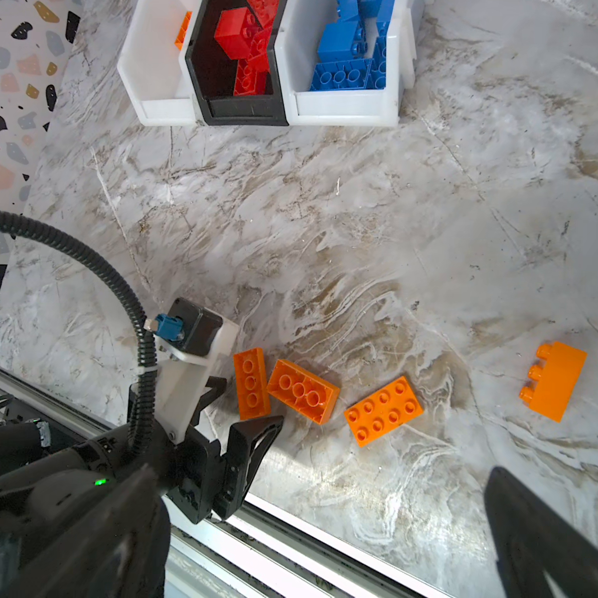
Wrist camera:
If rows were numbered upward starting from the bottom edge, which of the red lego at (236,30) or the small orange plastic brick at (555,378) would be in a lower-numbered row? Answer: the small orange plastic brick
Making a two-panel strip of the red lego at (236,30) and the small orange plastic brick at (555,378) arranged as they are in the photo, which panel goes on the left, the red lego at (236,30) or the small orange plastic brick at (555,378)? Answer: the red lego
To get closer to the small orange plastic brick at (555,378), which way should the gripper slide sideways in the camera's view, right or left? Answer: right
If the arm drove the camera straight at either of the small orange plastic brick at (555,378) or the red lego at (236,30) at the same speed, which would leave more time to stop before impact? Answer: the red lego
